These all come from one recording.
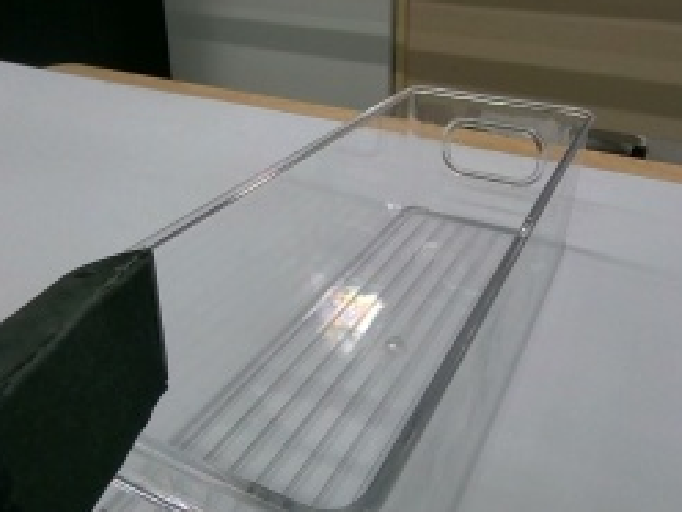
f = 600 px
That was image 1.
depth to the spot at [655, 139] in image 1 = 4.3 ft
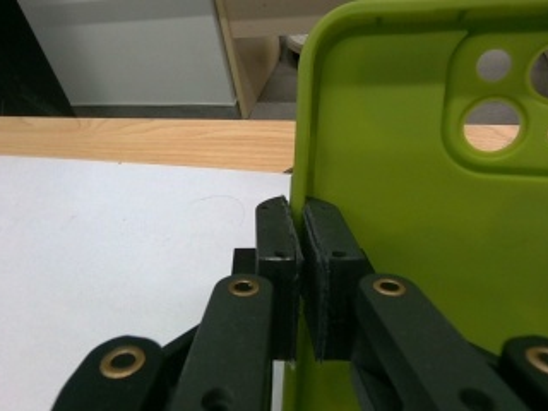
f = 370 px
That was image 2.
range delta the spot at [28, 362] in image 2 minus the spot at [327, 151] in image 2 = 0.2 ft
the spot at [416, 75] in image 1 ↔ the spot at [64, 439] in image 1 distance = 5.1 ft
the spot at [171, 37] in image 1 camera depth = 6.0 ft
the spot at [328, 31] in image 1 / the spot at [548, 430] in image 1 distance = 5.0 ft
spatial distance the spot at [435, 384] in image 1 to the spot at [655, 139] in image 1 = 4.6 ft
